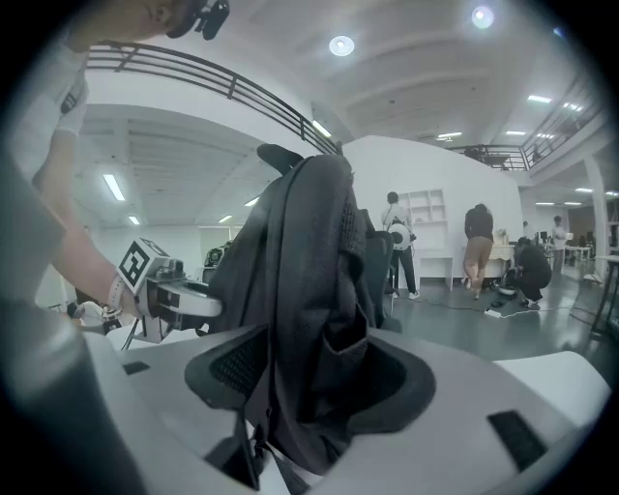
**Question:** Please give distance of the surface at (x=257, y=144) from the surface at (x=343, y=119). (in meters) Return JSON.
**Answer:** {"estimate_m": 3.80}

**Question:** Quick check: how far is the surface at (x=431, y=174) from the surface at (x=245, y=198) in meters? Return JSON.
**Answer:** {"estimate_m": 4.37}

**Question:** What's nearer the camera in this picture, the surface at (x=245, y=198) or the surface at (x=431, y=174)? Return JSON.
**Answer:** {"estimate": "surface at (x=431, y=174)"}

